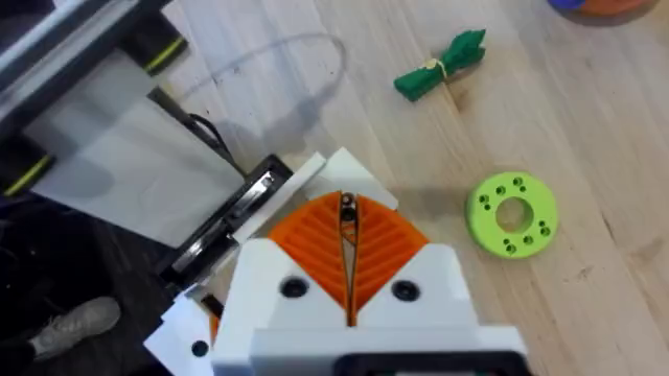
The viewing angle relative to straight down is 2 deg.
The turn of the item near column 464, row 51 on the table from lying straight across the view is 32 deg.
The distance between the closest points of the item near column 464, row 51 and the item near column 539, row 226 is 11 centimeters.
